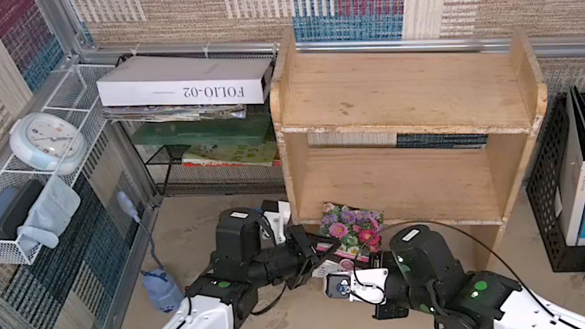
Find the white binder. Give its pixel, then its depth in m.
(577, 177), 0.866 m
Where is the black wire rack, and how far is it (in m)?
(231, 148), 1.039 m
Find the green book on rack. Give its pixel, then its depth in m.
(207, 139), 0.953 m
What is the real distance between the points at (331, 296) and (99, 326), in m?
0.66
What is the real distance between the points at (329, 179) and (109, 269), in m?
0.55
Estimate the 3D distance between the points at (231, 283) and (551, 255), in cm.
73.2
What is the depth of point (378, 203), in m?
0.92
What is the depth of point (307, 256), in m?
0.73
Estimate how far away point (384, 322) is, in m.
0.71
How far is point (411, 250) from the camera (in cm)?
59.4
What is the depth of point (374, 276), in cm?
69.5
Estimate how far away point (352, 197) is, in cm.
92.1
